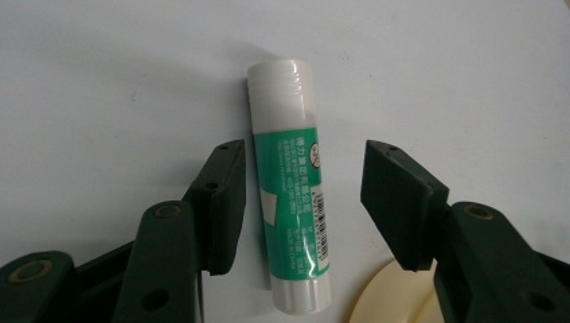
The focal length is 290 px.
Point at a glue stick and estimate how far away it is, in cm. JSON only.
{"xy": [280, 78], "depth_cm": 10.9}
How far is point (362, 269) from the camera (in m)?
0.16
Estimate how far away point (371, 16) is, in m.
0.16
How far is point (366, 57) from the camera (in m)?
0.16
